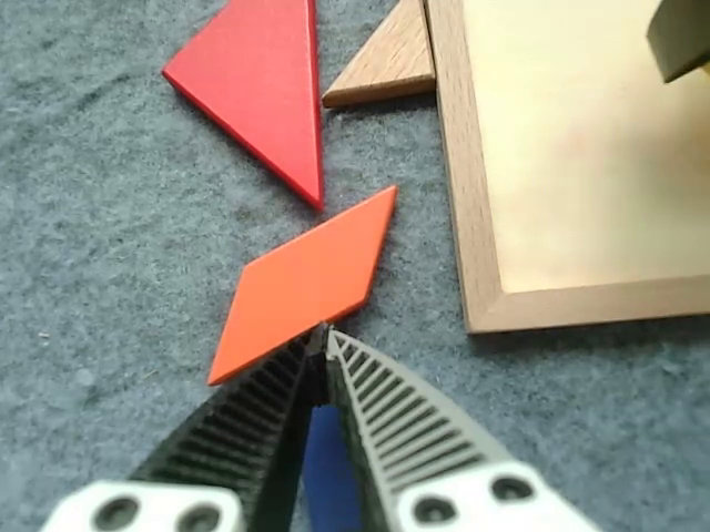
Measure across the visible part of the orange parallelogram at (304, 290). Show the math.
True span ≈ 2.5 cm
Edges: (281, 246), (322, 322)
Span in pixels = √((322 − 281)² + (322 − 246)²) = 86 px
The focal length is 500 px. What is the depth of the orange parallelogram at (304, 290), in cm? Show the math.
Depth = focal length × true span ÷ span in pixels = 500 × 2.5 ÷ 86 = 14.5 cm
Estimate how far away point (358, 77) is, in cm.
15.0
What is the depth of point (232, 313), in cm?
13.8
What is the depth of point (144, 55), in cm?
16.7
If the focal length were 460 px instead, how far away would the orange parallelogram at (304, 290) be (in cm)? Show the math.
Depth = focal length × true span ÷ span in pixels = 460 × 2.5 ÷ 86 = 13.4 cm
